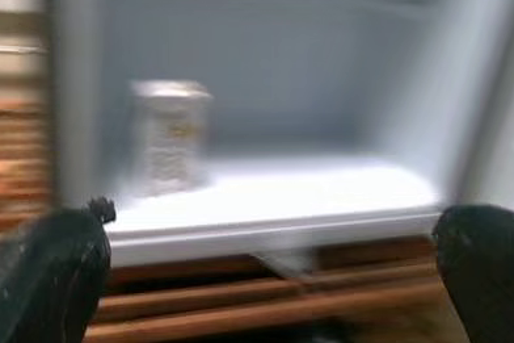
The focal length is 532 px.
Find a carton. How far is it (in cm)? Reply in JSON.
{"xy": [170, 134], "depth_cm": 45.1}
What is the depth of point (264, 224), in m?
0.47
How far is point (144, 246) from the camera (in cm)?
43.0
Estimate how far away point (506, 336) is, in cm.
7.9
